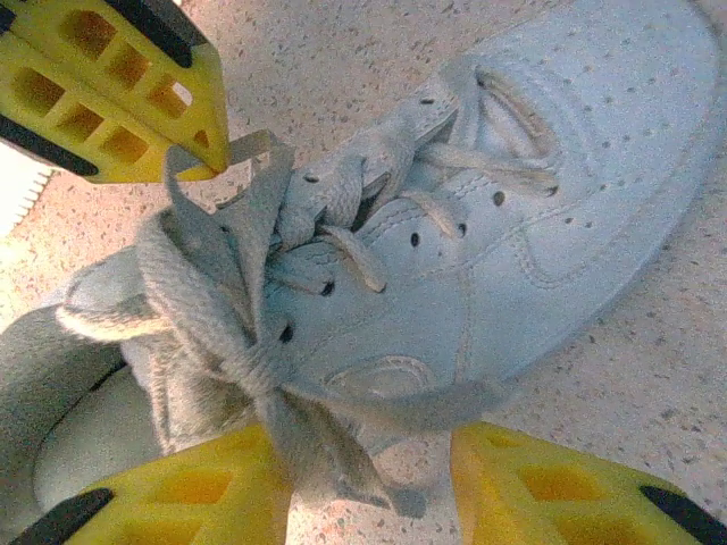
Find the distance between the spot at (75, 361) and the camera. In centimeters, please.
11.1cm

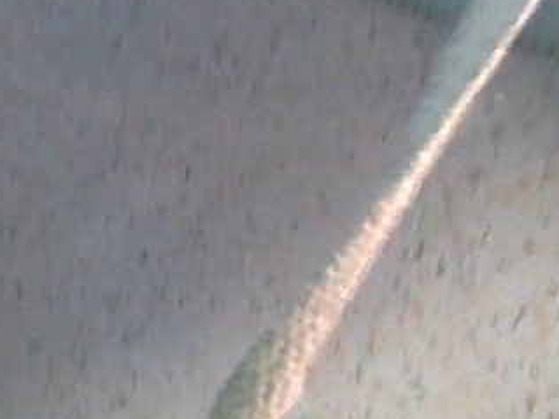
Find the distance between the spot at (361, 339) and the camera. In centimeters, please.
22.5cm

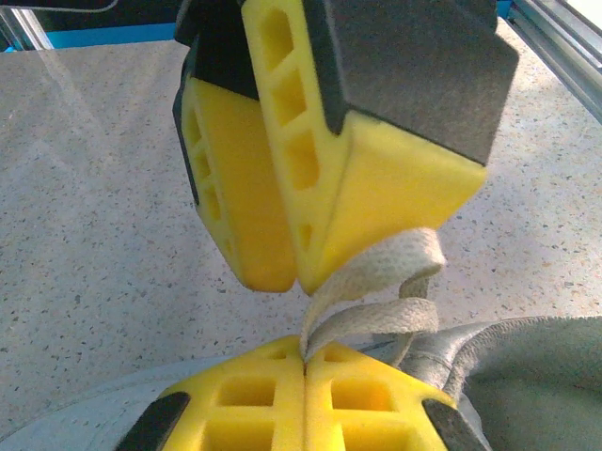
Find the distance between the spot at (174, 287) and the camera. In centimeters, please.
24.2cm

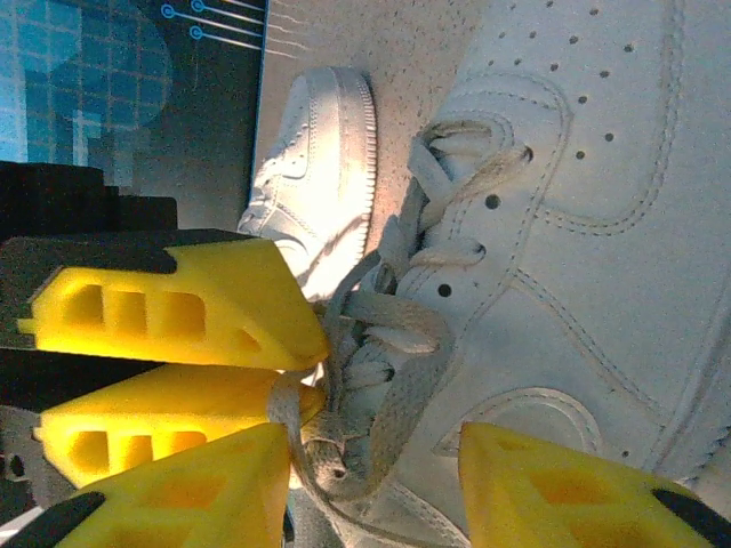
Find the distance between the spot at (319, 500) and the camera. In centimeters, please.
10.8cm

